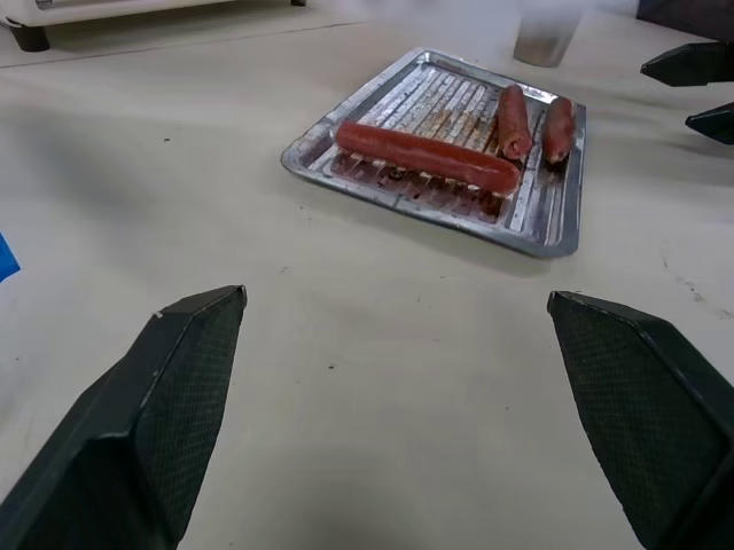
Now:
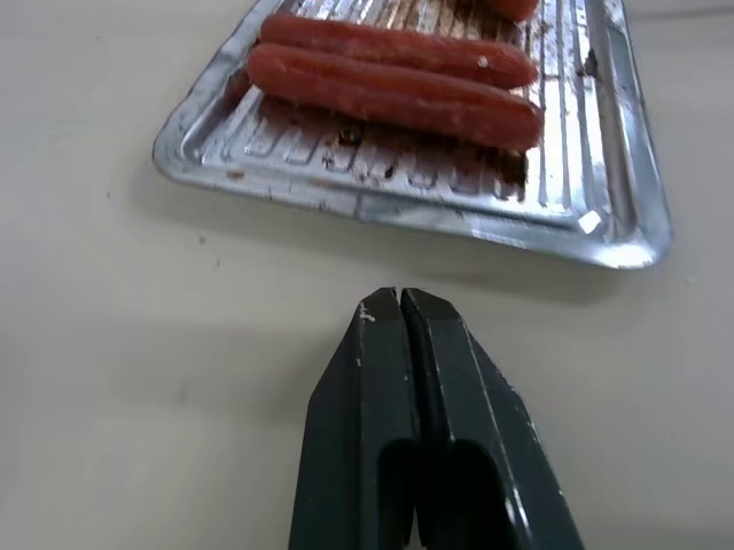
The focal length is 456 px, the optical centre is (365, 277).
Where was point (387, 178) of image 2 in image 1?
[415, 197]
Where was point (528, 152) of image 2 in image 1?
[504, 199]
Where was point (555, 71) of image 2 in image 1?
[533, 166]
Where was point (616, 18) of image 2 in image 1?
[578, 143]
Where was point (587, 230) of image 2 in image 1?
[532, 239]
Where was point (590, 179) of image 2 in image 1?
[539, 220]
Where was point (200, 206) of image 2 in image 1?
[302, 191]
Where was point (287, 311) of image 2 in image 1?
[349, 247]
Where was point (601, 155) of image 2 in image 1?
[549, 210]
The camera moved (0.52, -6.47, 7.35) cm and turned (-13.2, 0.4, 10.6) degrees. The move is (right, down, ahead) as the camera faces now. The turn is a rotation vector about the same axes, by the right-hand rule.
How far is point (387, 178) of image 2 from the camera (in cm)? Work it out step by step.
In image 1: (415, 197)
Lens distortion: small
Corrected for the turn = (415, 197) rotated by (13.2, -0.4, -10.6) degrees = (388, 74)
Parallax in y = 74 - 178 = -104 px
Pixels from centre = 74 - 277 = -203 px
Depth = (focal length * move down - pixels from centre * move ahead) / parallax = (456 * (-6.47) - (-203) * 7.35) / (-104) = (-2950.32 - (-1492.05)) / (-104) = -1458.27 / (-104) = 14.0 cm
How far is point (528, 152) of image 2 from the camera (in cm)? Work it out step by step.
In image 1: (504, 199)
Lens distortion: small
Corrected for the turn = (504, 199) rotated by (13.2, -0.4, -10.6) degrees = (483, 58)
Parallax in y = 58 - 152 = -94 px
Pixels from centre = 58 - 277 = -219 px
Depth = (focal length * move down - pixels from centre * move ahead) / parallax = (456 * (-6.47) - (-219) * 7.35) / (-94) = (-2950.32 - (-1609.65)) / (-94) = -1340.67 / (-94) = 14.3 cm
